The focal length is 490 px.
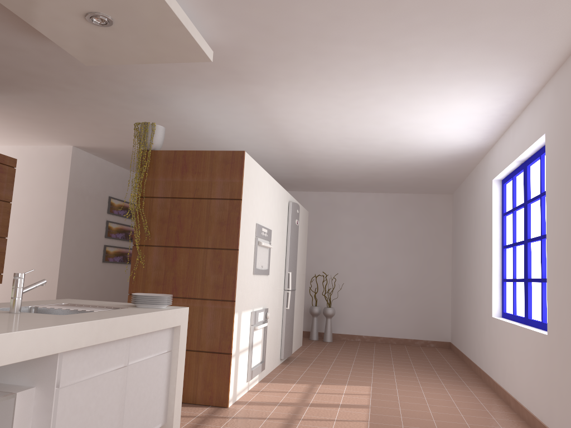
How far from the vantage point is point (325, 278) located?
332 inches

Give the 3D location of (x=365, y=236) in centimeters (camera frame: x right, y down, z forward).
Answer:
(136, 38, 839)

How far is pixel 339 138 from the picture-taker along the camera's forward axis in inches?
207

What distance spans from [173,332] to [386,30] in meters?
2.18

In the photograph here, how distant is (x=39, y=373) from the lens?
188 centimetres

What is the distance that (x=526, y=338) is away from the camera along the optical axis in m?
3.88

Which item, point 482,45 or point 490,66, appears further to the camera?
point 490,66

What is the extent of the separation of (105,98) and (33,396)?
313 centimetres

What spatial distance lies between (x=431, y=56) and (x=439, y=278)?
549 cm

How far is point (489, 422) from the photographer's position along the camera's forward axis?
373 centimetres

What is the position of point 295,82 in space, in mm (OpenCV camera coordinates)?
(75, -1012, 3812)

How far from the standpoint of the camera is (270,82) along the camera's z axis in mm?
3840

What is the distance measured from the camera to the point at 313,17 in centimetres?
284

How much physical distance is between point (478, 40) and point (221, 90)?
2002mm

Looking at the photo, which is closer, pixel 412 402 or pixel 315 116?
pixel 412 402

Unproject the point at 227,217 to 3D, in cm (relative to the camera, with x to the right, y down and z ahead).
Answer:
(-46, 2, 394)

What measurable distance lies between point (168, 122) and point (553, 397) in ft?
13.3

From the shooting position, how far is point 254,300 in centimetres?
445

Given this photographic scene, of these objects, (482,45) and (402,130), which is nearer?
(482,45)

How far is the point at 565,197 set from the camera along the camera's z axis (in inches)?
124

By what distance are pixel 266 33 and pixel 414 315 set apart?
20.2 feet

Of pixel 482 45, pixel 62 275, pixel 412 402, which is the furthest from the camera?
pixel 62 275

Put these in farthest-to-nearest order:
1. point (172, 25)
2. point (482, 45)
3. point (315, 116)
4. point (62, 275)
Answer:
point (62, 275) → point (315, 116) → point (482, 45) → point (172, 25)
